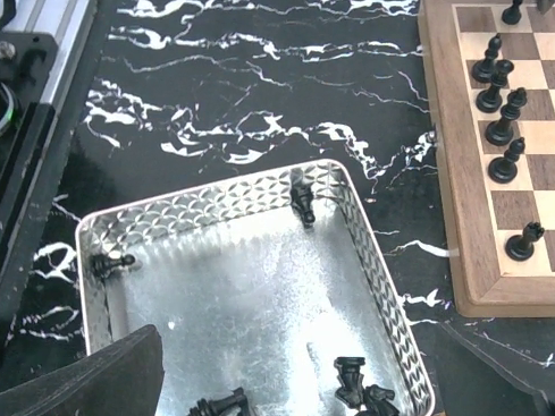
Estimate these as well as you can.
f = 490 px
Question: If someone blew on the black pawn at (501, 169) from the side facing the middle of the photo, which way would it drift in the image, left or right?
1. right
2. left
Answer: 1

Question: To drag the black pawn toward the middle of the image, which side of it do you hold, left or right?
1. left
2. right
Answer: 1

